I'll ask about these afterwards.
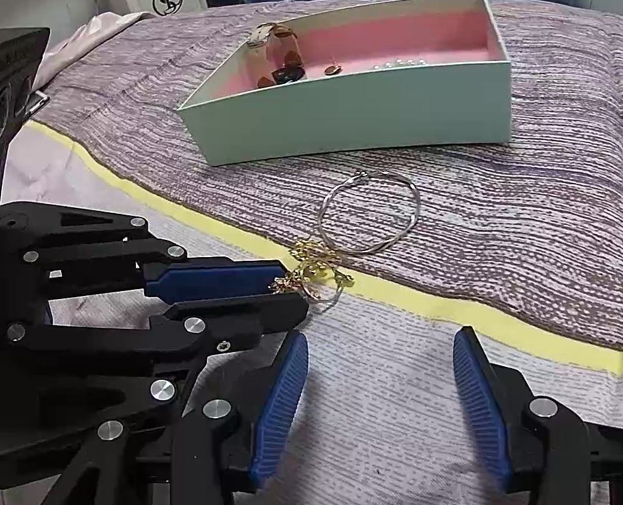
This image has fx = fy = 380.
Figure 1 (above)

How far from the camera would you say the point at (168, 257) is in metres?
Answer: Approximately 0.143 metres
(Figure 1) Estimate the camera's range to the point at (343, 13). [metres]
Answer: Approximately 0.273 metres
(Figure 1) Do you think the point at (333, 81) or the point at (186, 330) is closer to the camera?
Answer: The point at (186, 330)
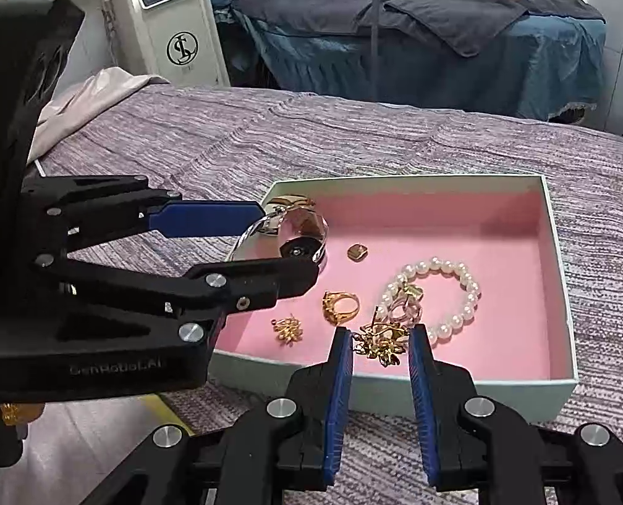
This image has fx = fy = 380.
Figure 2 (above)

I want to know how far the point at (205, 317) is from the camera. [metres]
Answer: Approximately 0.104 metres
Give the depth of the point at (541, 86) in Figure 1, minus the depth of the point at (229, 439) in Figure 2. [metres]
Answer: 0.132 metres
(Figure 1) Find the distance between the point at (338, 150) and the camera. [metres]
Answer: Approximately 0.217 metres
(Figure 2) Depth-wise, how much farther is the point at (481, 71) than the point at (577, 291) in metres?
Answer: Approximately 0.487 metres
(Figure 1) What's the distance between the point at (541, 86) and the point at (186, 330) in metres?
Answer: Approximately 0.252 metres
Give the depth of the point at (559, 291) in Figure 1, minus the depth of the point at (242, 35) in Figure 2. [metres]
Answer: -1.500 metres
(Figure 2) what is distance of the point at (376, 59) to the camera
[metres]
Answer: Approximately 0.734 metres
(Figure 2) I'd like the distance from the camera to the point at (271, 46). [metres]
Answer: Approximately 1.378 metres
